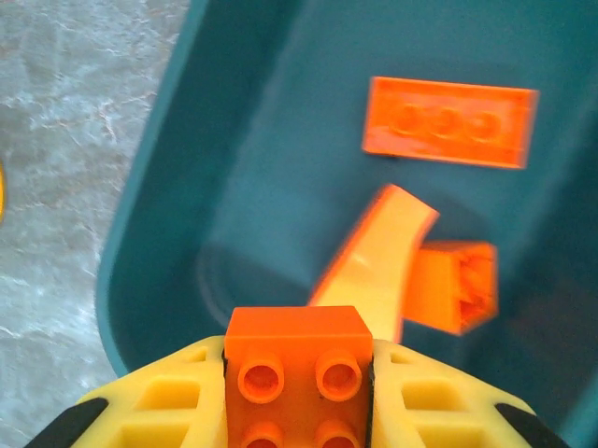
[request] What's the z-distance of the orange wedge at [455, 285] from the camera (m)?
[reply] About 0.142 metres.
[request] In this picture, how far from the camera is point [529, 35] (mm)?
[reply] About 156 millimetres.
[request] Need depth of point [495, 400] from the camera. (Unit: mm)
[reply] About 63 millimetres.
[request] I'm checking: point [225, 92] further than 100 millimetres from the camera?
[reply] Yes.
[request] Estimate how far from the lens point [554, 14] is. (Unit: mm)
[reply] About 154 millimetres.
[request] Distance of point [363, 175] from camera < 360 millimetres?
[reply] Yes.
